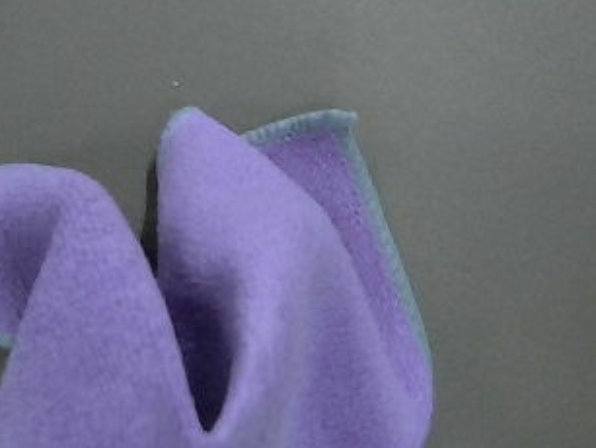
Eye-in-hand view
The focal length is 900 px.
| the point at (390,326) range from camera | 25.6 centimeters |
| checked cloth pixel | Not in the image |
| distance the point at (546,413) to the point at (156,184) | 12.8 centimeters |
